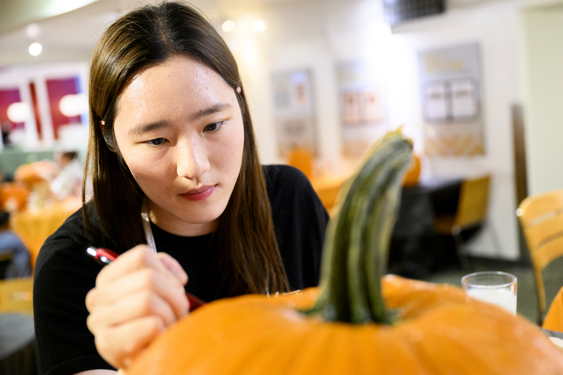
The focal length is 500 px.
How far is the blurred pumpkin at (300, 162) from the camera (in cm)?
486.7
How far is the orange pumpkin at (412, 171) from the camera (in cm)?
448.8
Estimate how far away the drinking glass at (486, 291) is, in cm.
94.7
